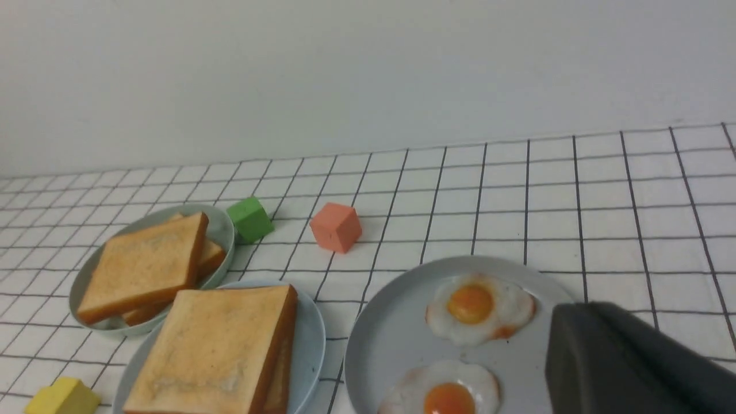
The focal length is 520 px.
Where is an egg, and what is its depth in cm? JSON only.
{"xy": [481, 308], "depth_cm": 42.8}
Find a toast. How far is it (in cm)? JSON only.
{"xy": [149, 259], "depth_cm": 55.6}
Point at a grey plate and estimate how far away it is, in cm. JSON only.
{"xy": [394, 345], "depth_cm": 43.4}
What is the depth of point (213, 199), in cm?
68.3
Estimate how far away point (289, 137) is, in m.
0.683
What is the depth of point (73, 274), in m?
0.640
